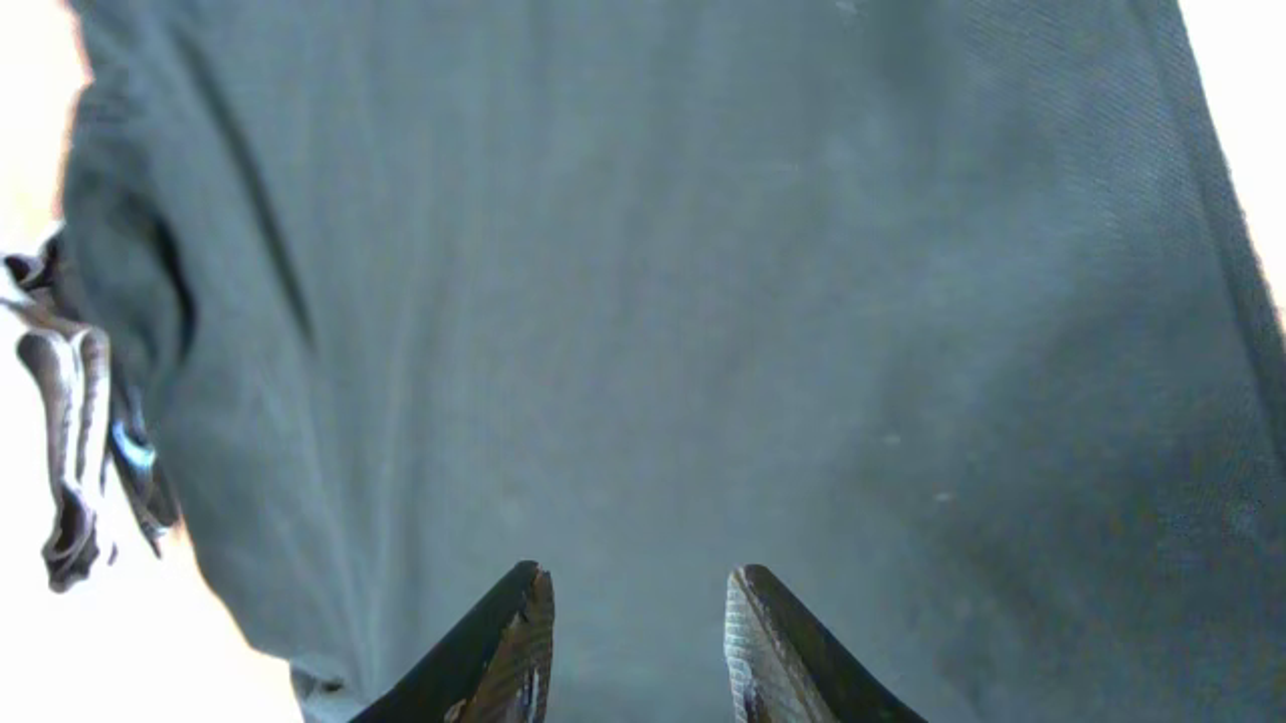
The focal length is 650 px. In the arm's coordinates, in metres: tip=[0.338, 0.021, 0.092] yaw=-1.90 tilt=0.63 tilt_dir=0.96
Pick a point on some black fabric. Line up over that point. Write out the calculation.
Black fabric: at (646, 294)
Where the gripper would land: (857, 407)
Error right in the picture ≈ -0.070 m
Error up in the picture ≈ 0.024 m
Picture right, in the arm's axes = (cos(yaw), sin(yaw)) = (cos(-1.90), sin(-1.90)) = (-0.323, -0.946)
Picture up, in the arm's axes = (-sin(yaw), cos(yaw)) = (0.946, -0.323)
Move = error right × picture right + error up × picture up = -0.070 × (-0.323, -0.946) + 0.024 × (0.946, -0.323) = (0.045, 0.058) m
Goal = tip + move = (0.338, 0.021) + (0.045, 0.058) = (0.383, 0.079) m
Length of the move = √(0.045² + 0.058²) = 0.073 m
Lined up before the move (within 0.02 m)? 0.073 ≥ 0.02, so no
